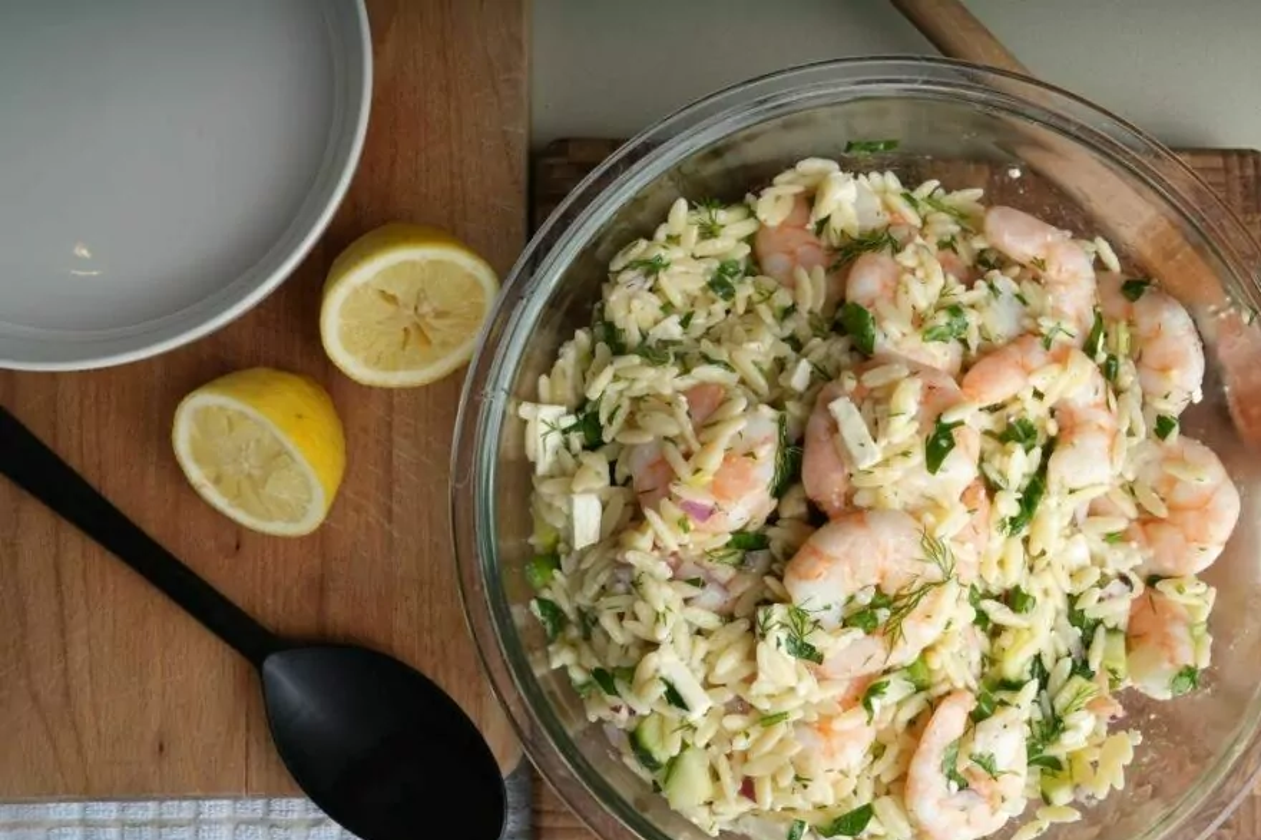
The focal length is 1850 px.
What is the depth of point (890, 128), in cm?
60.3
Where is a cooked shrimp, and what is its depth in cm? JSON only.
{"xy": [920, 482], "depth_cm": 53.6}
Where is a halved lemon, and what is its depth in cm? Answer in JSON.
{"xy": [406, 306], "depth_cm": 58.9}
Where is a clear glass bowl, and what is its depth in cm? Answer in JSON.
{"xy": [1076, 197], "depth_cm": 60.9}
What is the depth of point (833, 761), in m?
0.55
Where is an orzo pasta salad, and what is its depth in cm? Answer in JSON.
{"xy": [871, 516], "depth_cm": 52.9}
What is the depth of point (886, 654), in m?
0.54
